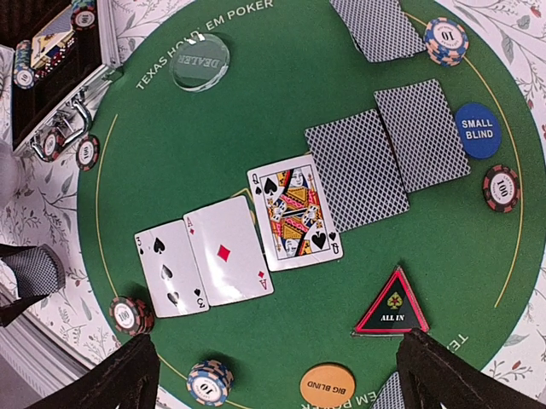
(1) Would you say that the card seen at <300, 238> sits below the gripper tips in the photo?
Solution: nope
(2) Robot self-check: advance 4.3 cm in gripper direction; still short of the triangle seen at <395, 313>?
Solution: yep
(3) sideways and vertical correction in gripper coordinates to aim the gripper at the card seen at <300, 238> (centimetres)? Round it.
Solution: right 2 cm, down 3 cm
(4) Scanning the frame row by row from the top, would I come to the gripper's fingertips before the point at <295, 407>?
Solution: yep
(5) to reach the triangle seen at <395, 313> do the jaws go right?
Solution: yep
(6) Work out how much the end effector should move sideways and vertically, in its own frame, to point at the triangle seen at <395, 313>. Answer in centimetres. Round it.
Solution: right 10 cm, down 8 cm
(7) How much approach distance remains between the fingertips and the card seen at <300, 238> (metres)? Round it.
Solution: about 0.13 m
